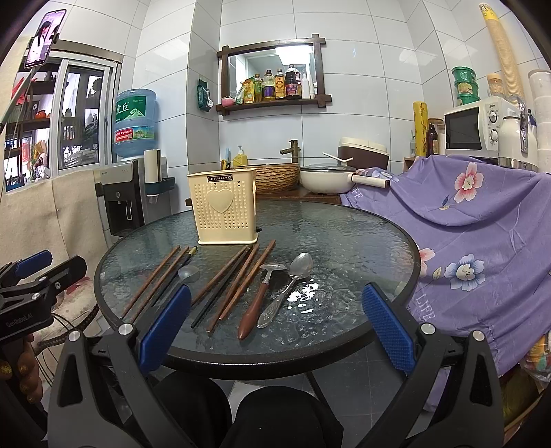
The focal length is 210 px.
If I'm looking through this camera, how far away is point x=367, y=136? around 121.4 cm
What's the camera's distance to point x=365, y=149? around 102.4 cm
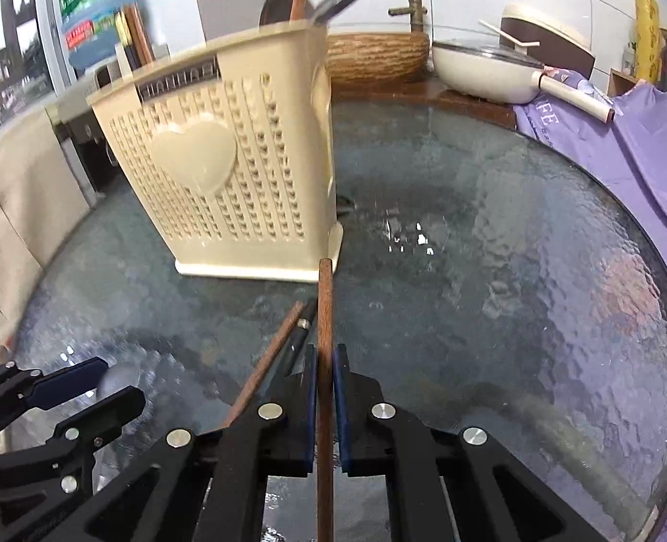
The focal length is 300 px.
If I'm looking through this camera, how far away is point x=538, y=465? around 10.1 cm
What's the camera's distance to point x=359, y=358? around 16.0 cm
